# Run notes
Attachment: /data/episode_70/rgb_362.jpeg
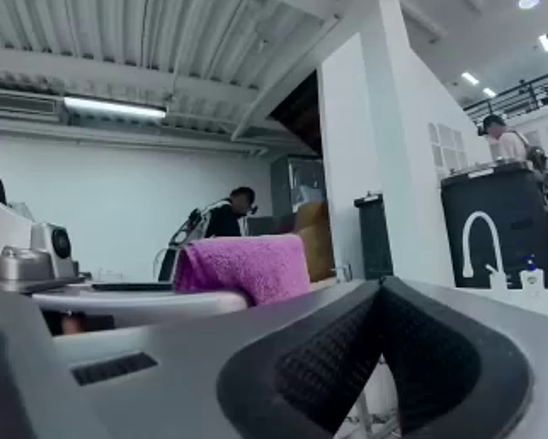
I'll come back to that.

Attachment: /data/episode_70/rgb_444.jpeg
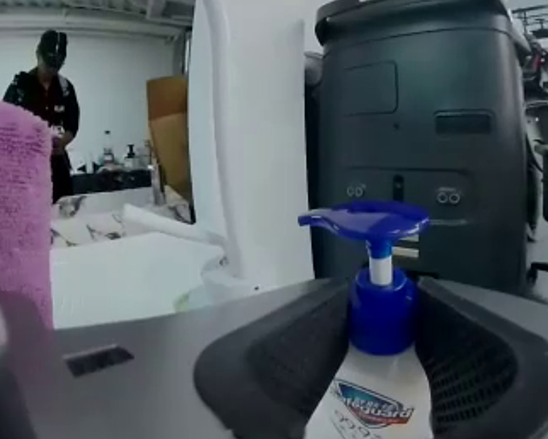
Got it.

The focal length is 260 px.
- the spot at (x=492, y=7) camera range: 0.27 m.
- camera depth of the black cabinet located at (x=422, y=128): 0.45 m.
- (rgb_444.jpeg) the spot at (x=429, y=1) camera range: 0.33 m.
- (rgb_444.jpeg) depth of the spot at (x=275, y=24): 0.52 m.
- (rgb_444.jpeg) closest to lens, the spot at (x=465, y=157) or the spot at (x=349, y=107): The spot at (x=465, y=157).
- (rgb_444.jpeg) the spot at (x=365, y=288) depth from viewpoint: 0.10 m.
